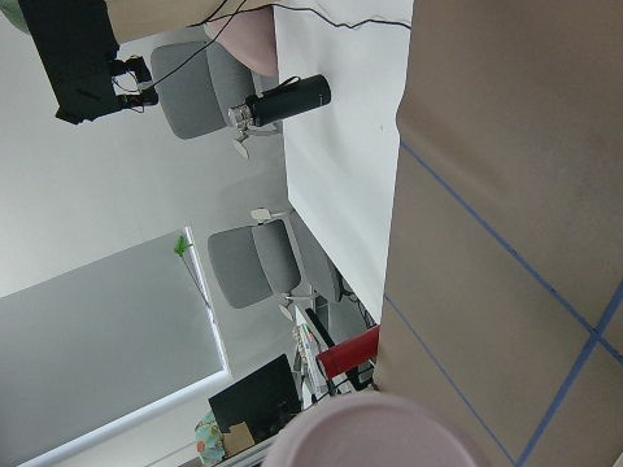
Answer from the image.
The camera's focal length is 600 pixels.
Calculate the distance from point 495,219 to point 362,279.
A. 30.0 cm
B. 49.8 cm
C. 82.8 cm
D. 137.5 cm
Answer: C
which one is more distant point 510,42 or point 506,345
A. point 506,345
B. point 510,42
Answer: A
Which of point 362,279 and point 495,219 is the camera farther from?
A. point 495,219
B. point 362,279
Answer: B
